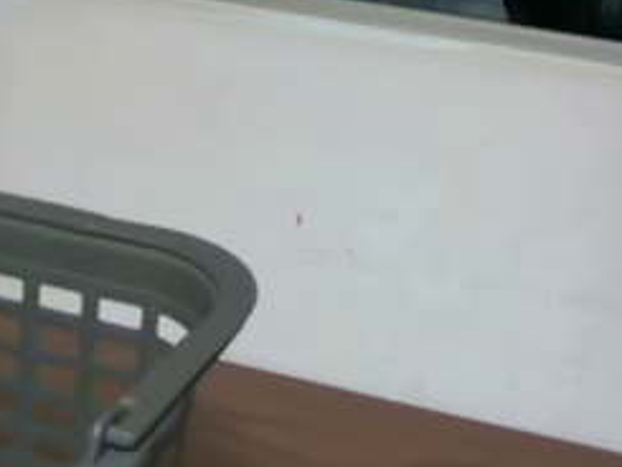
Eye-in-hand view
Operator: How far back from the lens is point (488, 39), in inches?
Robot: Looks like 27.9 inches.
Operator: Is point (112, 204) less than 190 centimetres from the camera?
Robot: yes
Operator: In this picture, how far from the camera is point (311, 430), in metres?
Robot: It's about 0.775 metres away.
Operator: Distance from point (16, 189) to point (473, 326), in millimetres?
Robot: About 489 millimetres apart.
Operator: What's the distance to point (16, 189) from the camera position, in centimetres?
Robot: Maybe 87.9 centimetres.
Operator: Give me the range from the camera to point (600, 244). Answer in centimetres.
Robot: The camera is 73.0 centimetres from point (600, 244).
